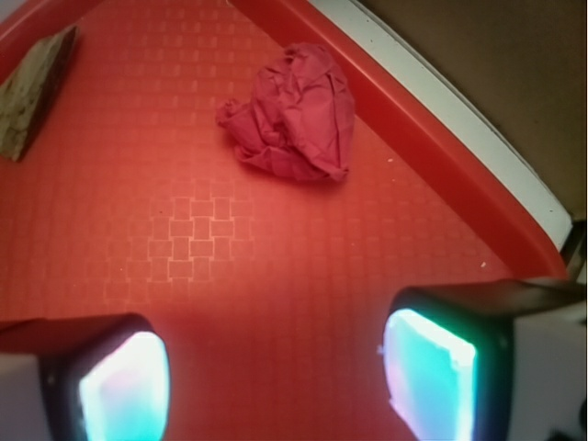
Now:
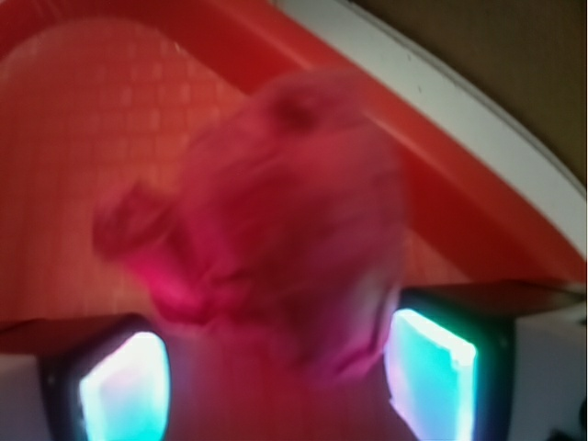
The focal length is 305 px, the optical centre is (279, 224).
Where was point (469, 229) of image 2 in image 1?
[381, 109]
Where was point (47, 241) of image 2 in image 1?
[153, 101]
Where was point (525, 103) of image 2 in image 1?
[436, 52]
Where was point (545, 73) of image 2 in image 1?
[445, 31]
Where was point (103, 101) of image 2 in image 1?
[183, 29]
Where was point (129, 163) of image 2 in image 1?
[199, 64]
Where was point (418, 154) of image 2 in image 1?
[356, 66]
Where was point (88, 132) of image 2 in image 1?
[175, 46]
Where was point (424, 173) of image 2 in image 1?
[359, 77]
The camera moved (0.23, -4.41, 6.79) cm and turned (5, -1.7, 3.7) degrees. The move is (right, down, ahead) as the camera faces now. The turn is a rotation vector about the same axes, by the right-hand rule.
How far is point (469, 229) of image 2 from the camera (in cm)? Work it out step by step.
In image 1: (381, 109)
Lens distortion: too large to triangulate
Estimated depth ≈ 6.9 cm
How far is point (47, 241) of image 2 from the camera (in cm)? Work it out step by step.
In image 1: (153, 101)
Lens distortion: too large to triangulate
Estimated depth ≈ 7.2 cm
